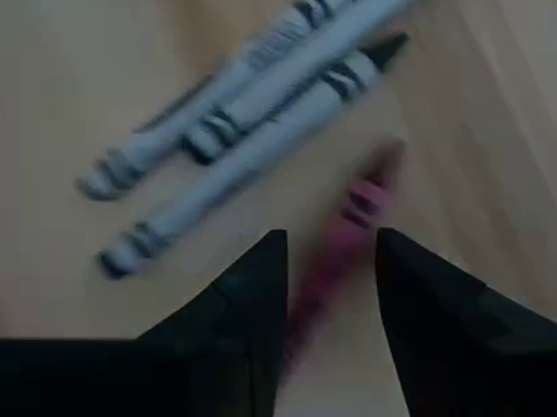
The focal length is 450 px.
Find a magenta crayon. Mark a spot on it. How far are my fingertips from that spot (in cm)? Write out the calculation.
Where the fingertips would meet: at (332, 247), depth ≈ 10.9 cm
Magenta crayon: at (350, 231), depth ≈ 11.2 cm
Ahead = object depth - fingertip depth = 11.2 - 10.9 = 0.3 cm
Right of the fingertips ≈ 0.5 cm
Down from the fingertips ≈ -0.3 cm
Straight-line distance = sqrt(ahead^2 + right^2 + down^2) = sqrt(0.3^2 + 0.5^2 + (-0.3)^2) = 0.7 cm
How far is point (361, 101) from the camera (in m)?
0.114
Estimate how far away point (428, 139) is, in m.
0.113
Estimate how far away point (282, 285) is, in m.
0.086
